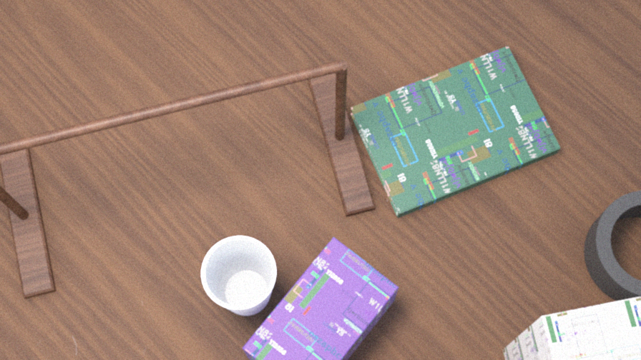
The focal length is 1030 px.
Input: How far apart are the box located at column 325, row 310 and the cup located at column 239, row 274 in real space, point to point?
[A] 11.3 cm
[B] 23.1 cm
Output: A
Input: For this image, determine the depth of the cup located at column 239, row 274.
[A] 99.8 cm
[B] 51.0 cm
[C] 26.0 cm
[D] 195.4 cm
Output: A
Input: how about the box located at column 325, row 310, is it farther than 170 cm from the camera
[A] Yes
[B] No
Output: B
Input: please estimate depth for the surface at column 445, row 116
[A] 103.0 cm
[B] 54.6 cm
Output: A
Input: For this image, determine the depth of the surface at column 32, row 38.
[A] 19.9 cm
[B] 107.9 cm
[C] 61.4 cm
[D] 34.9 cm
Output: B
